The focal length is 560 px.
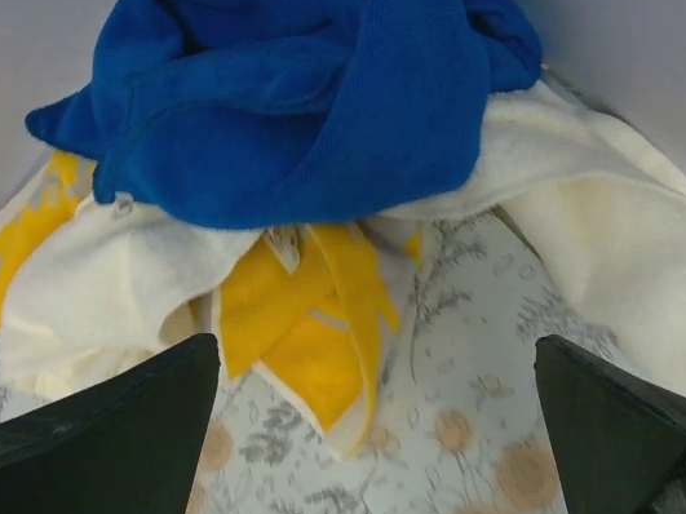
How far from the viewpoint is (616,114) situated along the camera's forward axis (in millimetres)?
256

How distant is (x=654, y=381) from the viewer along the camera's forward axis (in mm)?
221

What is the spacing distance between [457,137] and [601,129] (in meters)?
0.079

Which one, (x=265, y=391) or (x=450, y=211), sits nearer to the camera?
(x=450, y=211)

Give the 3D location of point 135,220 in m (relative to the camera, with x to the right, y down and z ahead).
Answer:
(-0.103, -0.018, 0.286)

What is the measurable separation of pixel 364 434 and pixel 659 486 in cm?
20.2

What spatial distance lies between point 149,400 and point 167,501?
0.080ft

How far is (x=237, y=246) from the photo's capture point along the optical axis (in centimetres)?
25.8

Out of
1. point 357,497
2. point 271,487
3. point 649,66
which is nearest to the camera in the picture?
point 649,66

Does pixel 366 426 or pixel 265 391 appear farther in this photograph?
pixel 265 391

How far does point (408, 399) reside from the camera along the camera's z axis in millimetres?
274

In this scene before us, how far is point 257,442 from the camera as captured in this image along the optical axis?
0.309 metres

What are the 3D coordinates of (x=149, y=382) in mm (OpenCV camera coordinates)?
(-37, 24, 108)

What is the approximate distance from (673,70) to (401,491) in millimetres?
220

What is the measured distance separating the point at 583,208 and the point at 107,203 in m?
0.223

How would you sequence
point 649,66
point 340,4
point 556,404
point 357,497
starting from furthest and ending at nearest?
point 357,497
point 340,4
point 649,66
point 556,404

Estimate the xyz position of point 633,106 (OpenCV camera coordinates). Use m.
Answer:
(0.129, -0.067, 0.243)

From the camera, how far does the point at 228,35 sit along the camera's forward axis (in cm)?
29.5

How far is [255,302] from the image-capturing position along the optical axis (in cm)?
28.1

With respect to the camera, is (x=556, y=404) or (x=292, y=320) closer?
(x=556, y=404)

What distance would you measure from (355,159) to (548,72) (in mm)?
133

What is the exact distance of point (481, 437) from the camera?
25.7 cm

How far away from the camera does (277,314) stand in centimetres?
28.1
